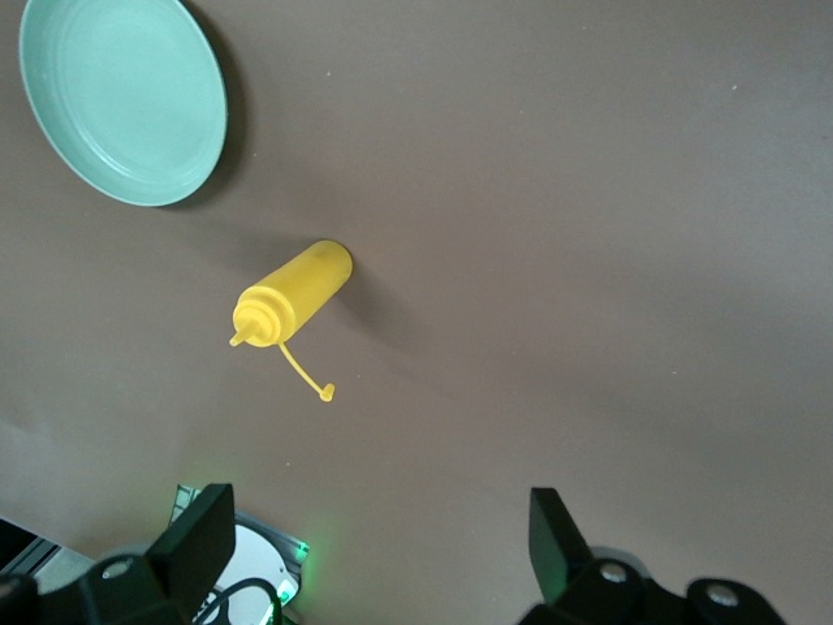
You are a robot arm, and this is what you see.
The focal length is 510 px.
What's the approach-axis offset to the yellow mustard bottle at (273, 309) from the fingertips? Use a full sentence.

The fingertips would draw level with the yellow mustard bottle at (273, 309) after a forward move of 20.4 cm.

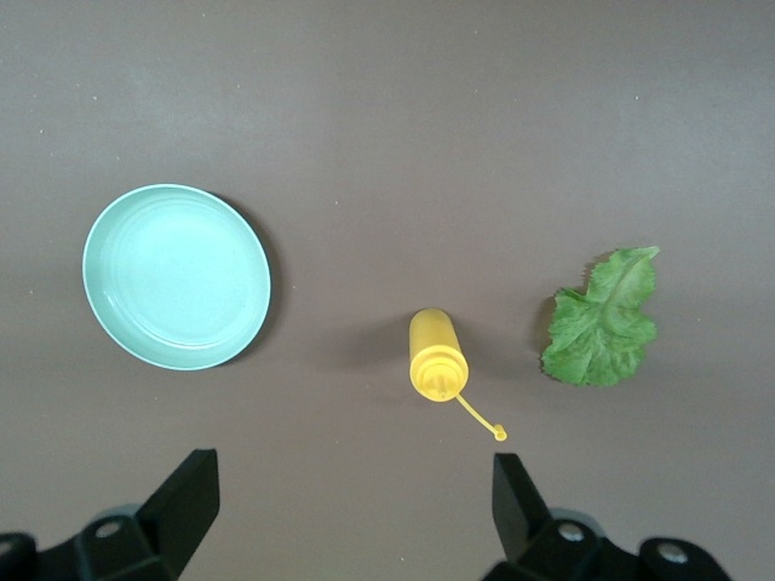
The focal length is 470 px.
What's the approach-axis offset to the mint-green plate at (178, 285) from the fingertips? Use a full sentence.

The fingertips would draw level with the mint-green plate at (178, 285) after a forward move of 35.3 cm.

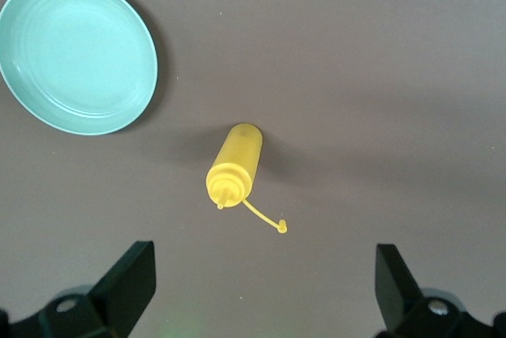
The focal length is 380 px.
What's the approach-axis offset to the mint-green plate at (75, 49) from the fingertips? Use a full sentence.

The fingertips would draw level with the mint-green plate at (75, 49) after a forward move of 33.1 cm.

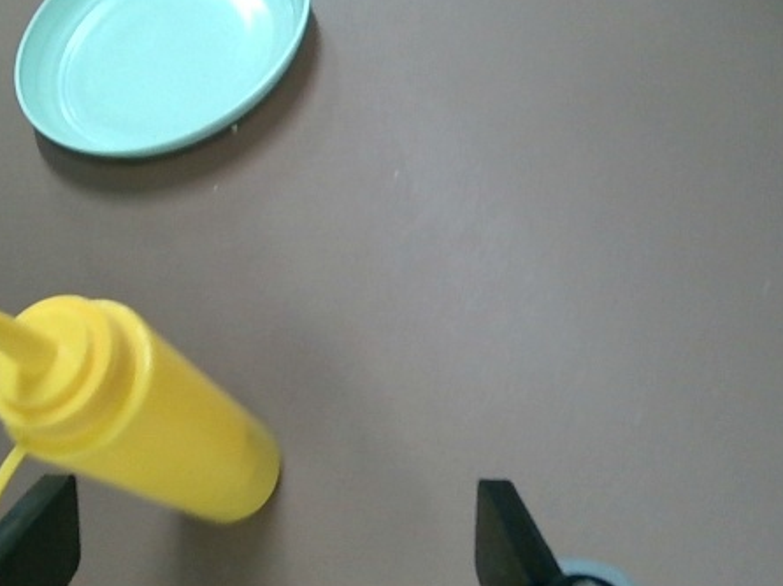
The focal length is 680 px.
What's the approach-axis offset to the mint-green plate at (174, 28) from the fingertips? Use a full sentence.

The fingertips would draw level with the mint-green plate at (174, 28) after a forward move of 30.9 cm.

